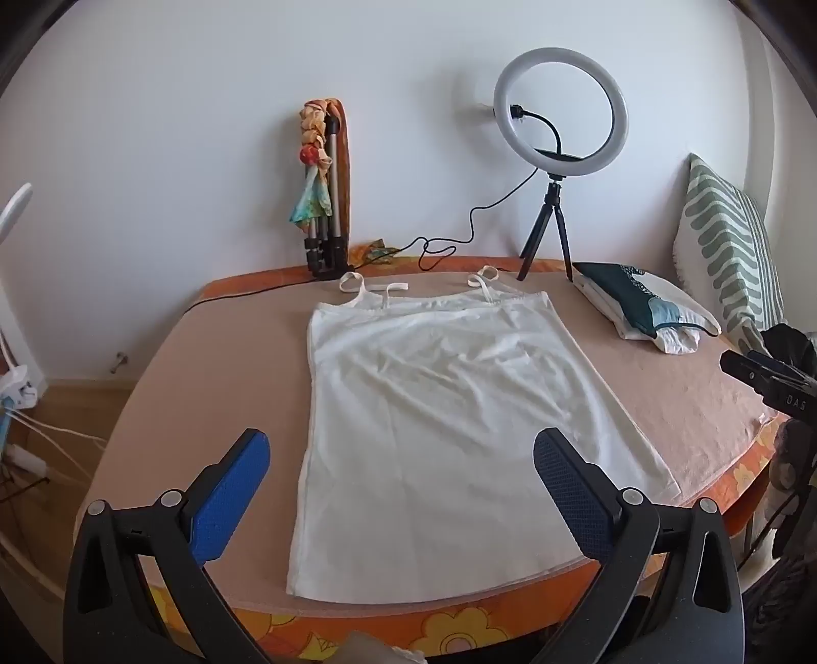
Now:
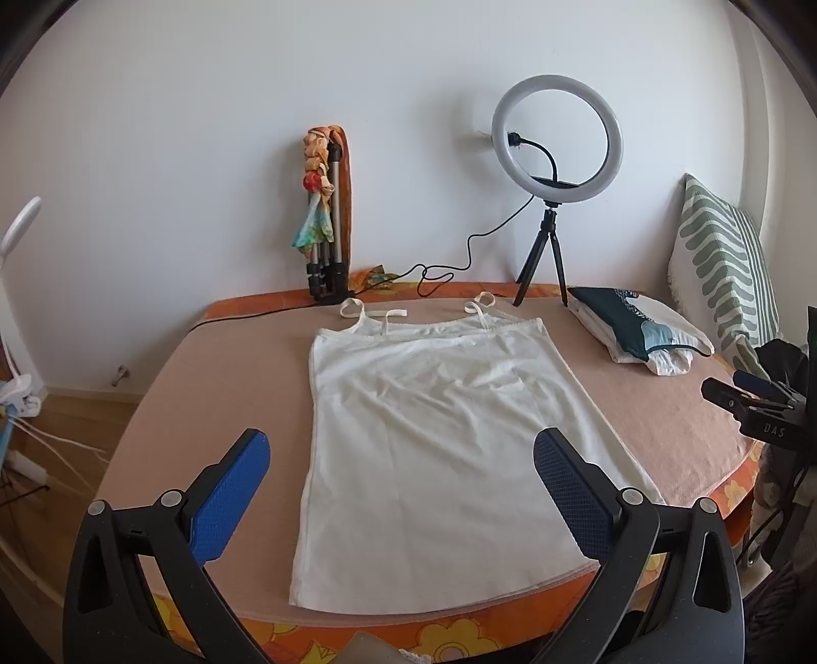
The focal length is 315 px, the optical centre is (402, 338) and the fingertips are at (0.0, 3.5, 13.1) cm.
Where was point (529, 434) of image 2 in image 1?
[537, 410]
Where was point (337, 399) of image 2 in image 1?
[337, 375]
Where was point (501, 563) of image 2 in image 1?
[511, 547]
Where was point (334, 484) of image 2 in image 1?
[334, 464]
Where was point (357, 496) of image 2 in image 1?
[358, 477]
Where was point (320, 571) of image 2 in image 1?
[319, 558]
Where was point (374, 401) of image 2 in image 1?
[374, 376]
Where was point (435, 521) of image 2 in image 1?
[441, 502]
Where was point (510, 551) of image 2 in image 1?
[519, 535]
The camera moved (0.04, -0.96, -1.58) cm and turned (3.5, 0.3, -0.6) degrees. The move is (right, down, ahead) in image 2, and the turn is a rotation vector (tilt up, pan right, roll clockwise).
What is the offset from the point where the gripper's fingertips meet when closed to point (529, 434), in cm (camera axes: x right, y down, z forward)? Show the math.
In image 1: (537, 410)
Lens distortion: small
With the camera's turn undone = (537, 410) rotated by (-3.5, -0.3, 0.6) degrees = (536, 432)
Shift in x = 536 - 529 = 7 px, too small to triangulate
Depth by eye ~ 31.5 cm
Right of the camera ~ 14.0 cm
Down from the camera ~ 10.6 cm
From the fingertips = (right, down, depth) - fingertips = (14.0, 10.6, 31.5) - (0.0, 3.5, 13.1) = (14.0, 7.1, 18.4) cm
Is that point where the fingertips would close? no
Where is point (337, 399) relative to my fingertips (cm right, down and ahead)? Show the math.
In image 1: (337, 375)
Lens distortion: small
With the camera's turn undone = (337, 375) rotated by (-3.5, -0.3, 0.6) degrees = (334, 394)
Shift in y = 394 - 399 = -5 px, too small to triangulate
Depth by eye ~ 35.7 cm
Right of the camera ~ -7.5 cm
Down from the camera ~ 7.2 cm
From the fingertips = (right, down, depth) - fingertips = (-7.5, 7.2, 35.7) - (0.0, 3.5, 13.1) = (-7.5, 3.7, 22.6) cm
Is that point where the fingertips would close? no
